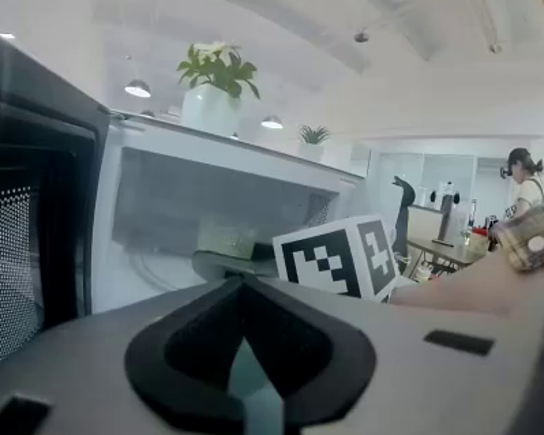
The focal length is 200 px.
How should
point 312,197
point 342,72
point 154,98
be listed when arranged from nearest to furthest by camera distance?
point 312,197 → point 342,72 → point 154,98

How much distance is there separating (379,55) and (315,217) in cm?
411.0

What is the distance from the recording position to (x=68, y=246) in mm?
114

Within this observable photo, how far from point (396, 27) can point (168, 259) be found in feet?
12.660

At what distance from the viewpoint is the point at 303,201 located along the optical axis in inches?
14.50

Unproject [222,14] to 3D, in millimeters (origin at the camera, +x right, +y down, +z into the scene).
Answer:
(-688, -3239, 2235)

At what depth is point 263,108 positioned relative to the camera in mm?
5079

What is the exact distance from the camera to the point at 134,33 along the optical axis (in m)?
2.349

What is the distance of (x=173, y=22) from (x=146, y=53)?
46.21 inches

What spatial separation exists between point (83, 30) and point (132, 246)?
188.48 inches

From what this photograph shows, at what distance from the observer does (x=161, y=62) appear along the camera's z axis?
10.735ft

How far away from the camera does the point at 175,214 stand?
400mm

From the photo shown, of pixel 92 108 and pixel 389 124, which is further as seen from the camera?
pixel 389 124

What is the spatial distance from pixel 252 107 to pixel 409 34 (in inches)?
158.65

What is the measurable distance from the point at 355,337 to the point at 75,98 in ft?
0.563

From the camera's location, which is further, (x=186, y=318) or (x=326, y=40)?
(x=326, y=40)

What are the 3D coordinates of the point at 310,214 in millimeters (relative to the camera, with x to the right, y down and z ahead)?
(64, -4, 351)

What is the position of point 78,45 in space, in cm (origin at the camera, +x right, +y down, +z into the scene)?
(-349.6, -299.2, 187.5)

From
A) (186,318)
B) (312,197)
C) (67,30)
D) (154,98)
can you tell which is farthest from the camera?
(154,98)

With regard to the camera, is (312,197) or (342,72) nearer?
(312,197)

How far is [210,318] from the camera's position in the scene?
0.081m

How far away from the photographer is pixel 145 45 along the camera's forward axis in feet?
8.937

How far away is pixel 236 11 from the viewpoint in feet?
7.170
